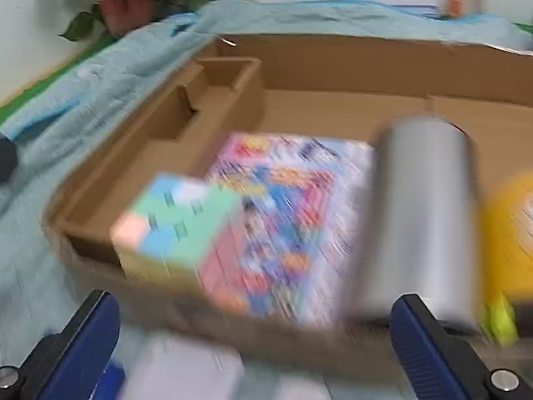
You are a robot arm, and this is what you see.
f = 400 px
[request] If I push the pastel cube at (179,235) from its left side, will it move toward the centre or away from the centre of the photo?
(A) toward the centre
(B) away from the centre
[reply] A
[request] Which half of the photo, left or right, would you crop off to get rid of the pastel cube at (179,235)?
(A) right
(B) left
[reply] B
